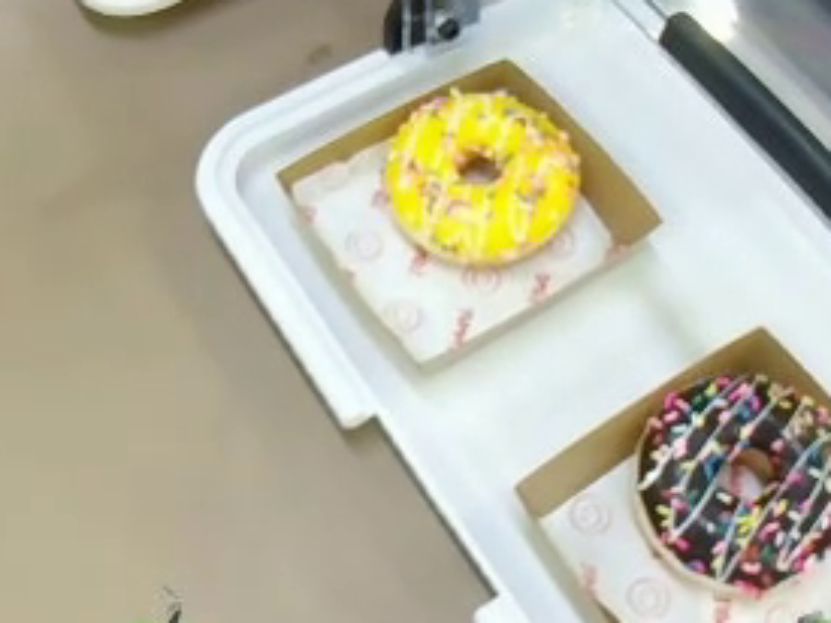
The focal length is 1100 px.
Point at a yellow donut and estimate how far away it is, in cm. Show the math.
Position in the image: (481, 170)
Endpoints: (385, 178), (578, 178)
Size in the image = 578 - 385 = 193 px
True size: about 9.4 cm
Distance from the camera = focal length * true size / size in the image = 1100 * 9.4 / 193 = 53.6 cm
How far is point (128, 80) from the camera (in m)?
0.593
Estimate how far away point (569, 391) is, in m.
0.503
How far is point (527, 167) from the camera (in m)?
0.521
